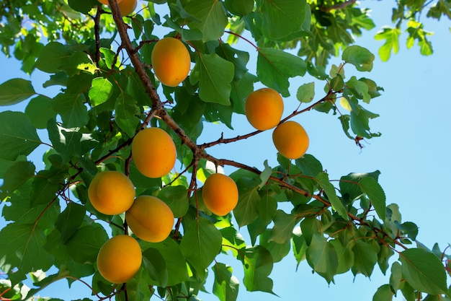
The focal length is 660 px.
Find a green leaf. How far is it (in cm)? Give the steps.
Position in the image: (201, 243)
Edge pixels: (198, 271), (203, 217)
Size in pixels = √((203 − 198)² + (271 − 217)²) = 54 px
Real size ≈ 5.7 cm
Depth = focal length × real size / size in pixels = 660 × 5.7 / 54 = 69.7 cm
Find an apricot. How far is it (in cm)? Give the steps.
Position in the image: (153, 152)
Edge pixels: (148, 128), (159, 177)
Size in pixels = √((159 − 148)² + (177 − 128)²) = 50 px
Real size ≈ 4.9 cm
Depth = focal length × real size / size in pixels = 660 × 4.9 / 50 = 64.7 cm
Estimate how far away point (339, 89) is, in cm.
76.0
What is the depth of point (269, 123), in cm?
71.5
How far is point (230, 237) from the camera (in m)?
0.804
